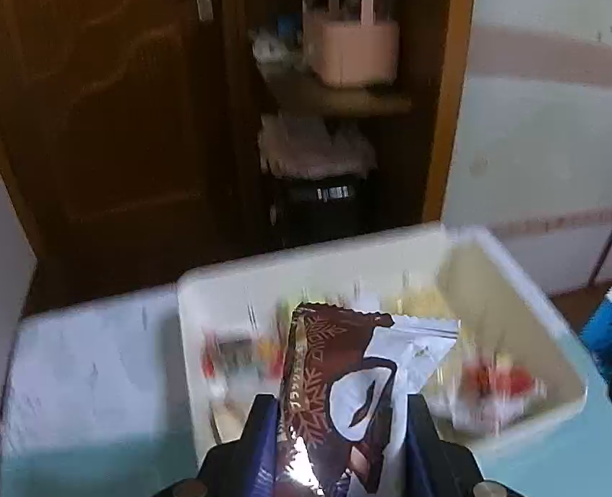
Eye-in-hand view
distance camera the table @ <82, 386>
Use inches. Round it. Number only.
17

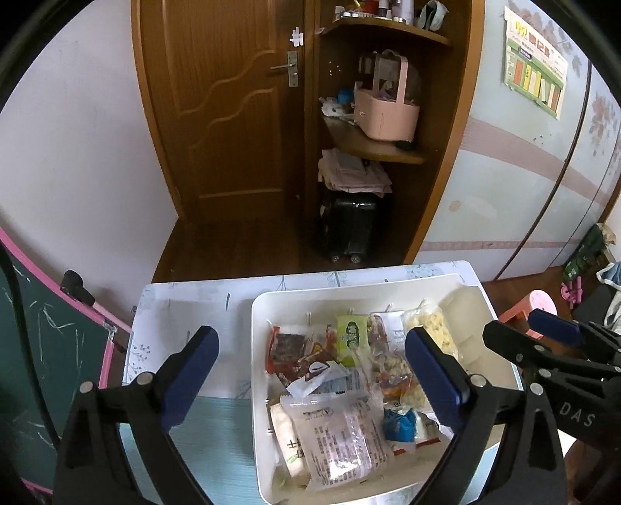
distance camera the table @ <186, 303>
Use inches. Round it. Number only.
14

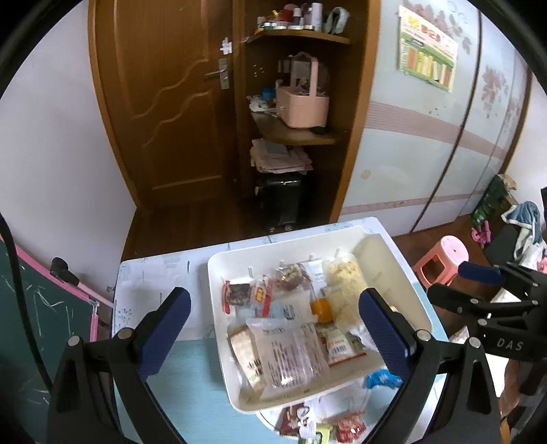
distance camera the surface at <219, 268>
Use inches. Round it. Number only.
13

